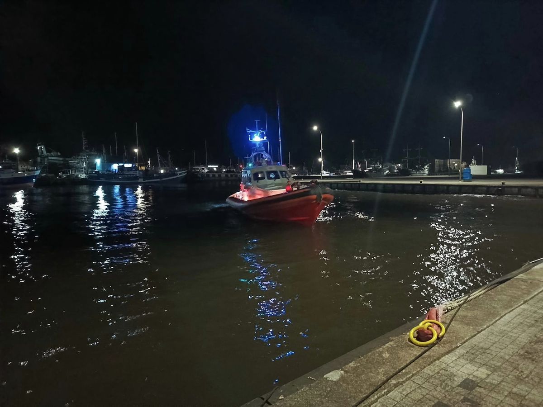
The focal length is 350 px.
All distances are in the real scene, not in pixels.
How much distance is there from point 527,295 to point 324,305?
125 inches

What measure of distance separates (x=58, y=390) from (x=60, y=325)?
2.15 meters

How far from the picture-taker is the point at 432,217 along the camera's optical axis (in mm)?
18016

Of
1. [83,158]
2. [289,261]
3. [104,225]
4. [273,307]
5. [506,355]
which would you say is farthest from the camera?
[83,158]

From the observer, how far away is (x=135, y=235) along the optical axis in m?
15.2

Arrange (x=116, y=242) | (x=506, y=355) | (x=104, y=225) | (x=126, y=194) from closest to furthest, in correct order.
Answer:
(x=506, y=355), (x=116, y=242), (x=104, y=225), (x=126, y=194)

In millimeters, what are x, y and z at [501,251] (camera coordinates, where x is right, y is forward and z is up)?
(6824, 10383, -1419)

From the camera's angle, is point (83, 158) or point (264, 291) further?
point (83, 158)

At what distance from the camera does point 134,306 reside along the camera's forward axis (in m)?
6.97

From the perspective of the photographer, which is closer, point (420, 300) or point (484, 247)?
point (420, 300)

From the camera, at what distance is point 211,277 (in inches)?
343

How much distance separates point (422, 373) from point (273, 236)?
11062mm

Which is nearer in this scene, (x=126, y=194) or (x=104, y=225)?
(x=104, y=225)

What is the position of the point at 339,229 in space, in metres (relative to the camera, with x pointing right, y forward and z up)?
(3.07, 15.74, -1.15)

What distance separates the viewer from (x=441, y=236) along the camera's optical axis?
512 inches

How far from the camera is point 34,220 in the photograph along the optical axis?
2045 centimetres

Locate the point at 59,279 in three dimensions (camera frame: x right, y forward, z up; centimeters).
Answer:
(-541, 892, -195)

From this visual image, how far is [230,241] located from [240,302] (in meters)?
6.41

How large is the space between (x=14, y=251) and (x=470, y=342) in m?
14.2

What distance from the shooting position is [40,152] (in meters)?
75.2

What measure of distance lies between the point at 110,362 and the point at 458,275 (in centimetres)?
757

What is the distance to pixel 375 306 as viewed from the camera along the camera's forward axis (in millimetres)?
6496

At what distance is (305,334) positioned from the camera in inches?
217
